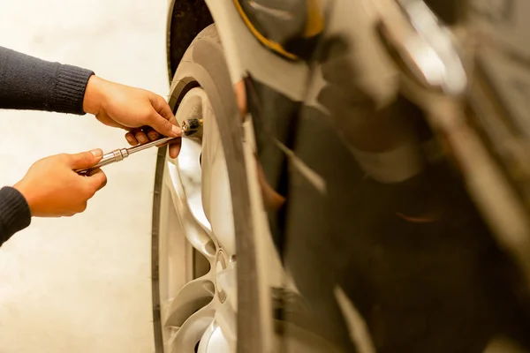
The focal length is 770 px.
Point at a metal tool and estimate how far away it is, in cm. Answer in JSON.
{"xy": [127, 152], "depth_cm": 114.1}
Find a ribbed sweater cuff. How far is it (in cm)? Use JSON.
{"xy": [71, 89], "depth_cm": 121.0}
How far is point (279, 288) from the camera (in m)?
0.823
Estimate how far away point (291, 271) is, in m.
0.814
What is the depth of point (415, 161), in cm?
71.5
